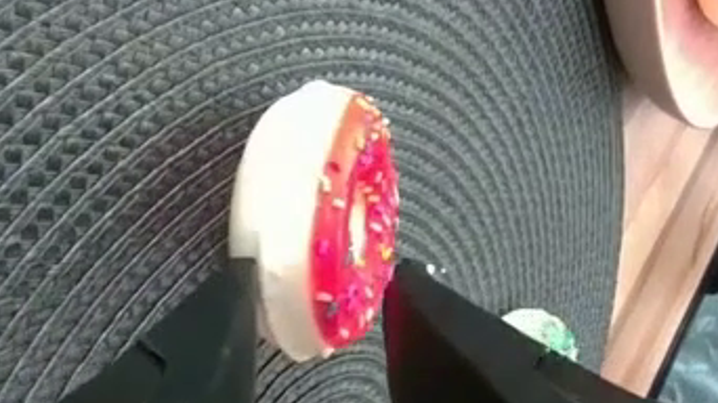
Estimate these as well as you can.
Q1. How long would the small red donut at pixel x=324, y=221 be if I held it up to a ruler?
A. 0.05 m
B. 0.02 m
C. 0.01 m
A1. A. 0.05 m

